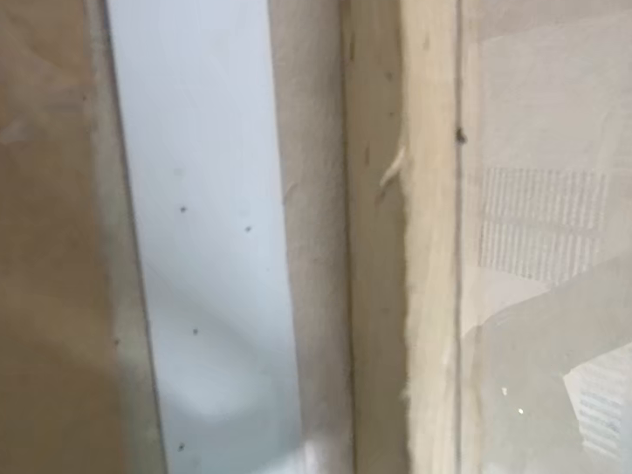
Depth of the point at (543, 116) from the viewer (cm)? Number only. 12.0
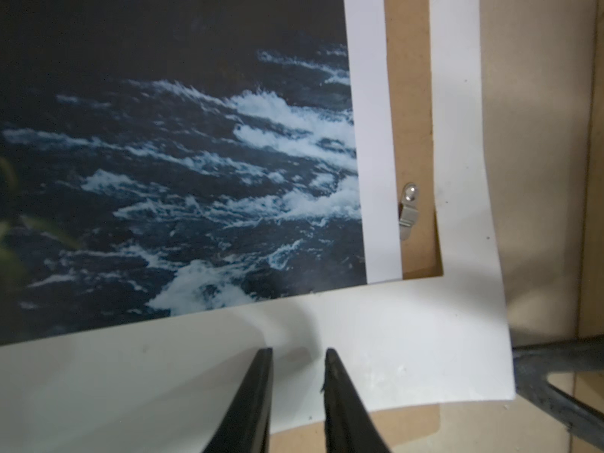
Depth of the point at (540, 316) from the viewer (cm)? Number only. 13.8
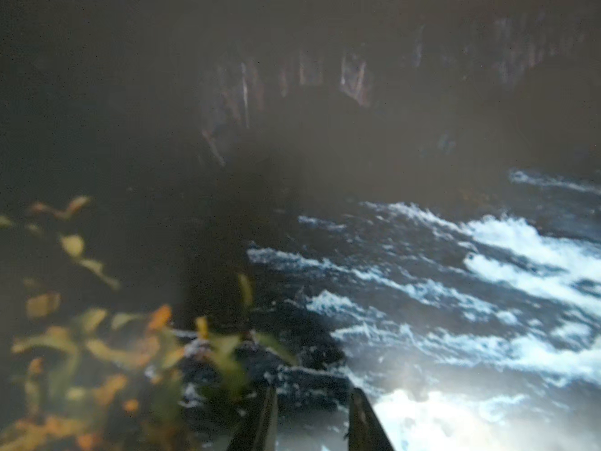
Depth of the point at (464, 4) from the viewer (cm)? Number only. 9.1
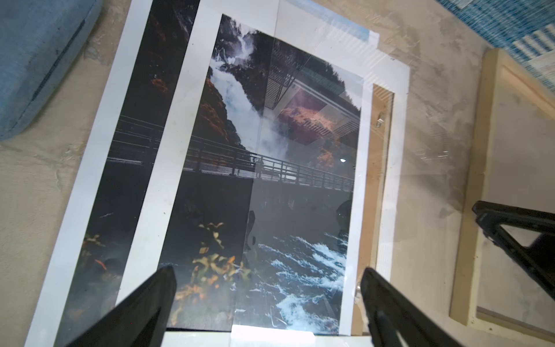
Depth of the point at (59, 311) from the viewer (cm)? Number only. 15.4
